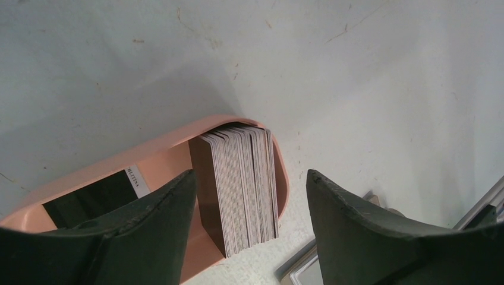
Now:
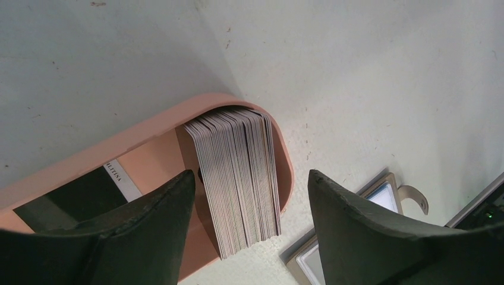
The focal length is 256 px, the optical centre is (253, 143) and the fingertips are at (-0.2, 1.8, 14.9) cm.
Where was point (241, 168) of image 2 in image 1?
[247, 174]
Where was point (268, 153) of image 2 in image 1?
[269, 161]
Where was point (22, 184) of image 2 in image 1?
[56, 182]
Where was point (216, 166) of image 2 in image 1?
[226, 170]
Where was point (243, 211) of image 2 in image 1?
[247, 212]
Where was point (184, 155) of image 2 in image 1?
[194, 165]
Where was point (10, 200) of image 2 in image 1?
[41, 196]
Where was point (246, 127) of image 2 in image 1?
[252, 138]
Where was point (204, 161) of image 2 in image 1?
[218, 165]
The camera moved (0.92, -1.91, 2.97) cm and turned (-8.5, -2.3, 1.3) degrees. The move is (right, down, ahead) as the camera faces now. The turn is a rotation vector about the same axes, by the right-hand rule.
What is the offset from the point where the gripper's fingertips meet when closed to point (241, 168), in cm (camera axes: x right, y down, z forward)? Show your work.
In image 1: (247, 174)
Lens distortion: small
Corrected for the turn = (247, 174) rotated by (8.5, 2.3, -1.3) degrees = (258, 136)
Disparity in y = 136 - 168 = -32 px
Pixels from centre = 136 - 143 = -7 px
Depth = (focal length * move down - pixels from centre * move ahead) / disparity = (256 * (-1.91) - (-7) * 2.97) / (-32) = (-488.96 - (-20.79)) / (-32) = -468.17 / (-32) = 14.6 cm
Right of the camera = (x - centre x) * depth / focal length = (241 - 253) * 14.6 / 256 = -0.7 cm
Down from the camera = (y - centre y) * depth / focal length = (168 - 143) * 14.6 / 256 = 1.4 cm
From the fingertips = (right, down, depth) - fingertips = (-0.7, 1.4, 14.6) - (-0.2, 1.8, 14.9) = (-0.5, -0.4, -0.3) cm
Between the fingers? yes
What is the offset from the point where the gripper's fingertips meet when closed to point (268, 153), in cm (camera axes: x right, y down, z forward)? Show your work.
In image 1: (269, 161)
Lens distortion: small
Corrected for the turn = (269, 161) rotated by (8.5, 2.3, -1.3) degrees = (279, 122)
Disparity in y = 122 - 153 = -31 px
Pixels from centre = 122 - 143 = -21 px
Depth = (focal length * move down - pixels from centre * move ahead) / disparity = (256 * (-1.91) - (-21) * 2.97) / (-31) = (-488.96 - (-62.37)) / (-31) = -426.59 / (-31) = 13.8 cm
Right of the camera = (x - centre x) * depth / focal length = (268 - 253) * 13.8 / 256 = 0.8 cm
Down from the camera = (y - centre y) * depth / focal length = (153 - 143) * 13.8 / 256 = 0.5 cm
From the fingertips = (right, down, depth) - fingertips = (0.8, 0.5, 13.8) - (-0.2, 1.8, 14.9) = (1.0, -1.3, -1.1) cm
Between the fingers? maybe
